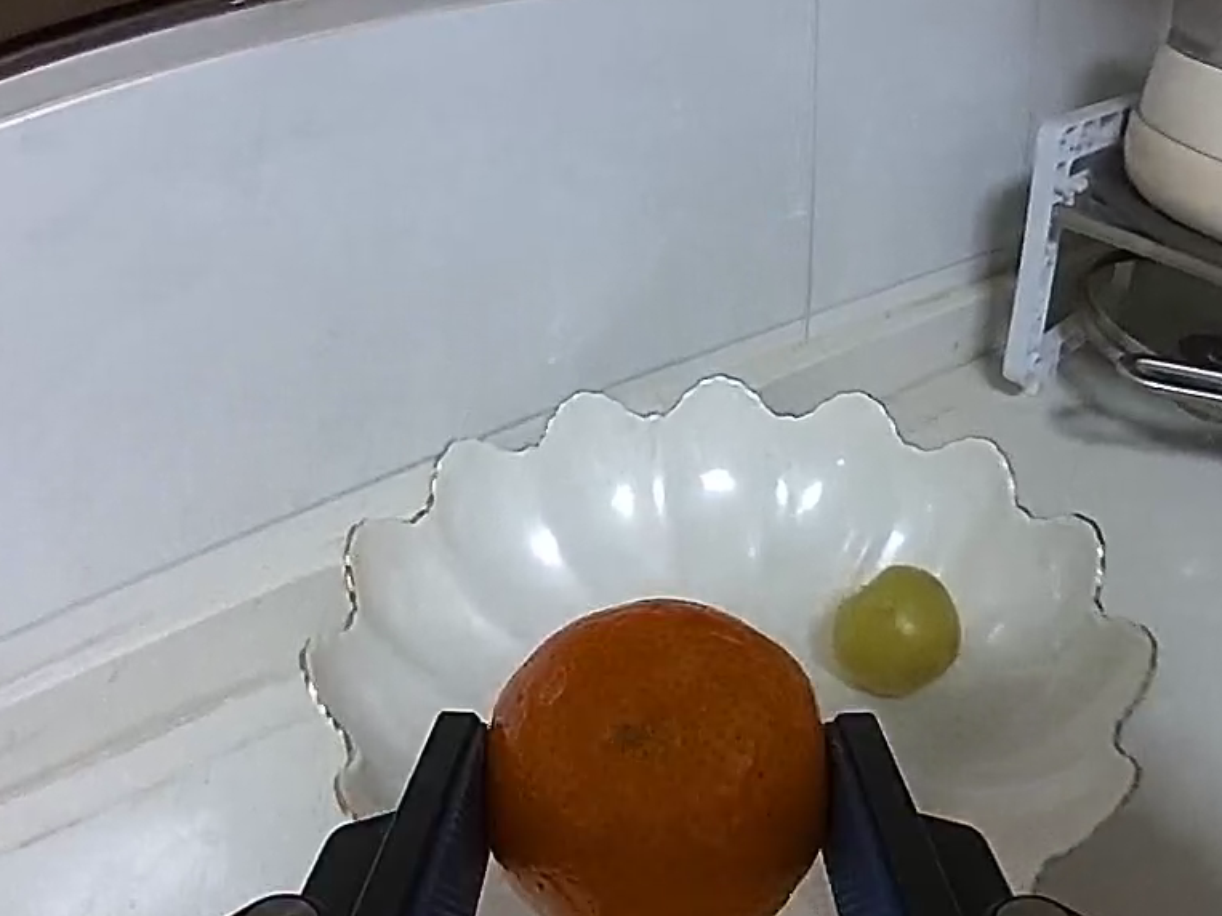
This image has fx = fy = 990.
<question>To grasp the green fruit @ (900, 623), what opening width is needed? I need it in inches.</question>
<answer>It measures about 1.9 inches.</answer>
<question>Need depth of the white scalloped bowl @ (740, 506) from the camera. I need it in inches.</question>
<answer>Looks like 16.9 inches.</answer>
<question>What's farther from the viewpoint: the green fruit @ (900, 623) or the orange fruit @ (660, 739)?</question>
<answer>Probably the green fruit.</answer>
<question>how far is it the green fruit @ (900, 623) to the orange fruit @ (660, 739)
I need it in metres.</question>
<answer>About 0.258 metres.</answer>
